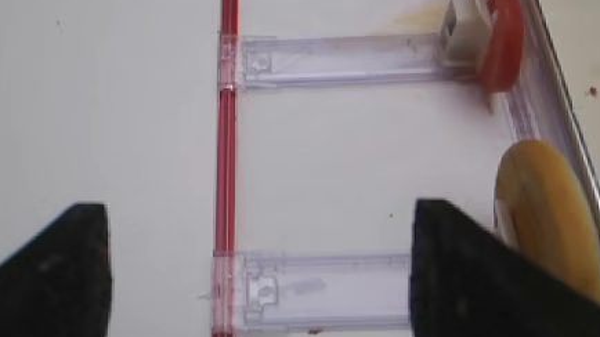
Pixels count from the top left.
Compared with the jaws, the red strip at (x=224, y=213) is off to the left.
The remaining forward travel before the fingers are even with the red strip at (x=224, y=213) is 210 mm.
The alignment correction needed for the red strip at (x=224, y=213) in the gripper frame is 15 mm to the left and 122 mm down.
